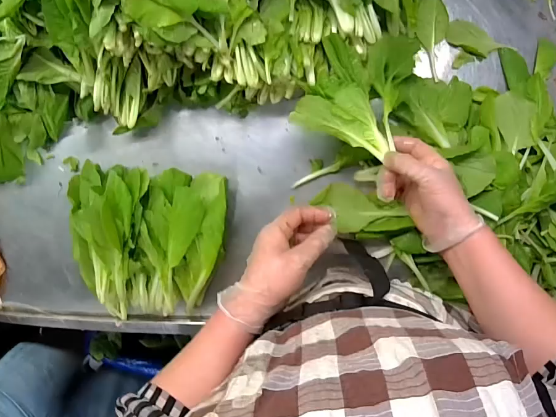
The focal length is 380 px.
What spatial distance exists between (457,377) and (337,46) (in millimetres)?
379

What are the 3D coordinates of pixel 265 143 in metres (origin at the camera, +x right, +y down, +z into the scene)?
(-0.019, -0.092, 0.528)

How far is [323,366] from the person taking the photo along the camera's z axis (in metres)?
0.252

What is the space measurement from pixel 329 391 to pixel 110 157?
1.631 feet

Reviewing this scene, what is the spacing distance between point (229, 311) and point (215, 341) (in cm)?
3.4

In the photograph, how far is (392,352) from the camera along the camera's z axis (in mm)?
237

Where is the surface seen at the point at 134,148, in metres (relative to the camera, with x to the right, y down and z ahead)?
(-0.224, -0.097, 0.555)

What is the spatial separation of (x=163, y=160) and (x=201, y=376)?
331 mm

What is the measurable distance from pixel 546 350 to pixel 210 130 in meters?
0.510

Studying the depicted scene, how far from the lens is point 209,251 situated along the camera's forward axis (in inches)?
19.81

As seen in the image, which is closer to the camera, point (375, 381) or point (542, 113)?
point (375, 381)

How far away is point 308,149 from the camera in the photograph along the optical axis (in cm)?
51.6

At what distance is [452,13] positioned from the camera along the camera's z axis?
46.8 centimetres

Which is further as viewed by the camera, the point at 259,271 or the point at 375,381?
the point at 259,271

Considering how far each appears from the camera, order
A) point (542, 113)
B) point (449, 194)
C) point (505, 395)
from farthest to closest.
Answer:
point (542, 113)
point (449, 194)
point (505, 395)

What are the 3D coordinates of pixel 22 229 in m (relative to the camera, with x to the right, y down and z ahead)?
(-0.482, 0.023, 0.593)

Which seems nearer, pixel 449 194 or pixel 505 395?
pixel 505 395

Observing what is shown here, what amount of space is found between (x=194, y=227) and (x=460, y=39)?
18.07 inches

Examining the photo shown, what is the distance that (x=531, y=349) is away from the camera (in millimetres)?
301

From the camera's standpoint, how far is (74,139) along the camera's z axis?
566 mm

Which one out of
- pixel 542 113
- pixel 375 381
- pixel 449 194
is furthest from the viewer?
pixel 542 113

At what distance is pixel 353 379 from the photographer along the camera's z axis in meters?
0.227

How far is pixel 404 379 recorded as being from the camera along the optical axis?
0.213 meters
